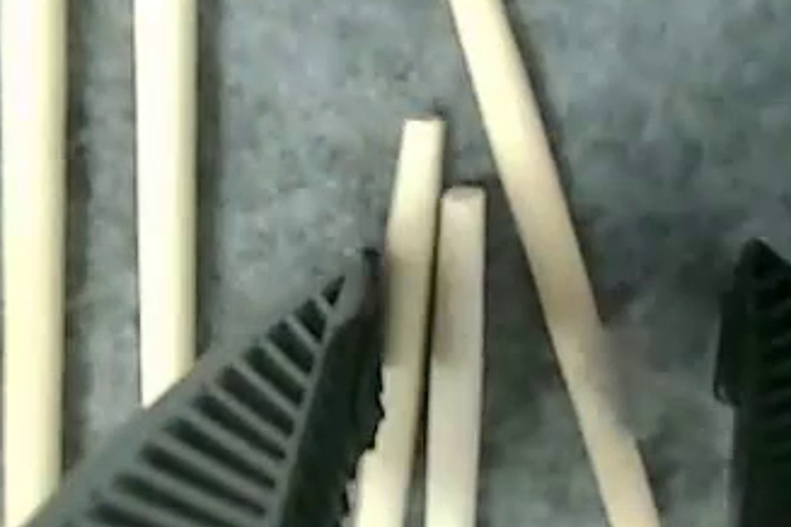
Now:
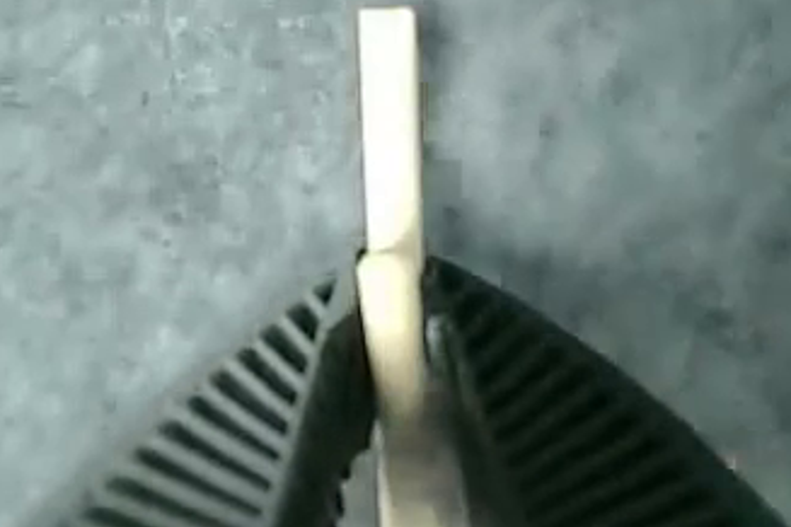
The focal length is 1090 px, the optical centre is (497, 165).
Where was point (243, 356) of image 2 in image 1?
on the gripper
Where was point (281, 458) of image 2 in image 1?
on the gripper
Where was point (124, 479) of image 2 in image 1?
on the gripper
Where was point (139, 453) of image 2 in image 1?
on the gripper
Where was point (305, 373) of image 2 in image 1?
on the gripper
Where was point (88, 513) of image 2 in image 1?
on the gripper
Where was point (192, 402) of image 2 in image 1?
on the gripper
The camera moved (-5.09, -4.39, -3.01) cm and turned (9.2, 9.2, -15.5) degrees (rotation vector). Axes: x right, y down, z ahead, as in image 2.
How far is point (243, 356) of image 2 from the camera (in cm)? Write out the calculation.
Same point in image 1: it moves with the camera, so can't triangulate
Estimated depth ≈ 10.8 cm
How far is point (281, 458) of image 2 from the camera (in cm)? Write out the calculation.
Same point in image 1: it moves with the camera, so can't triangulate
Estimated depth ≈ 9.7 cm
